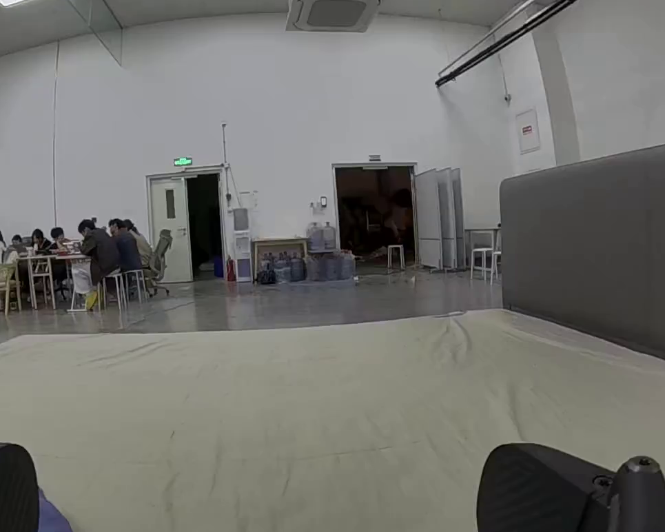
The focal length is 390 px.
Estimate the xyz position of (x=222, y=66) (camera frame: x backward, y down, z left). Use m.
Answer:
(-6.682, -3.853, 1.975)

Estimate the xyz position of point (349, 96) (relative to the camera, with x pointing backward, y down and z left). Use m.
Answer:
(-7.274, -3.296, -0.416)

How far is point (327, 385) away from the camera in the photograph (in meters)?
0.860

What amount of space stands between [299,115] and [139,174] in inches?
127.49

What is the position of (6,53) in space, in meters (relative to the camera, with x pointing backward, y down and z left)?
(-5.457, -4.621, 6.680)

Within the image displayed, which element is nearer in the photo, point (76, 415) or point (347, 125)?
point (76, 415)

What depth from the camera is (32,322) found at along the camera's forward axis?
3555mm

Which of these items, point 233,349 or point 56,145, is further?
point 56,145

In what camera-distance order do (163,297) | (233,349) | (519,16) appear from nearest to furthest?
(233,349) < (163,297) < (519,16)

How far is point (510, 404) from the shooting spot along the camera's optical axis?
2.312 ft

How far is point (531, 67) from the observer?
22.736 feet

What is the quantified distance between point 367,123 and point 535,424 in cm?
744.7

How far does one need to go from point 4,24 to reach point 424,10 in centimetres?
846.8

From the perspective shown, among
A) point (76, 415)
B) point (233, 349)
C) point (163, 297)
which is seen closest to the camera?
point (76, 415)

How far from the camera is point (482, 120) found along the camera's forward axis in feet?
25.928

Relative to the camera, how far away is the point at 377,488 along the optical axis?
48.3 centimetres

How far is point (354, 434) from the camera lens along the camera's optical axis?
639 millimetres

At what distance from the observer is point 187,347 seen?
1153mm

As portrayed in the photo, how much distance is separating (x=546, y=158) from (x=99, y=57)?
915.8 cm

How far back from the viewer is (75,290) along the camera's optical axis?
13.551 ft

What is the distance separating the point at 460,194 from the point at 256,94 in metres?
4.183

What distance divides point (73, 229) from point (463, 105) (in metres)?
8.375

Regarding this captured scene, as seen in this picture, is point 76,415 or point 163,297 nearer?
point 76,415
